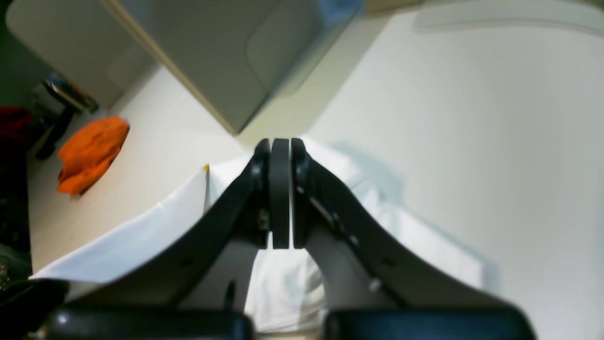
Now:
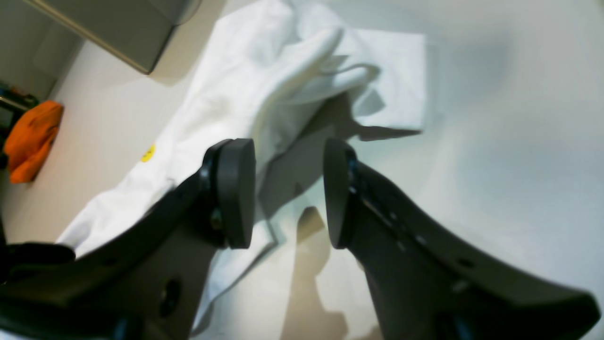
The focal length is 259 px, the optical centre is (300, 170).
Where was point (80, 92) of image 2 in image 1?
[150, 120]
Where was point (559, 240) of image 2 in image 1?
out of view
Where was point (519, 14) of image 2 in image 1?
out of view
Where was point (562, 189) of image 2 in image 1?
out of view
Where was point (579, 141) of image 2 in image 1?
out of view
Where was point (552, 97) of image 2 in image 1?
out of view
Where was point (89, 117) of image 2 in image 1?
[158, 152]
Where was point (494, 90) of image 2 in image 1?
out of view
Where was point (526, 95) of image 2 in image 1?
out of view
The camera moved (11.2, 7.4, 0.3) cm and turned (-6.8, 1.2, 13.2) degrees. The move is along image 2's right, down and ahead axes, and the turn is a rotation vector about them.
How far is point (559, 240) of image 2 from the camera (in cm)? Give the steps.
Same point in image 1: out of view, so can't triangulate
Estimated depth ≈ 11.9 cm
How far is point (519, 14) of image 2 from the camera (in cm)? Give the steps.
Same point in image 1: out of view, so can't triangulate
Estimated depth ≈ 15.8 cm
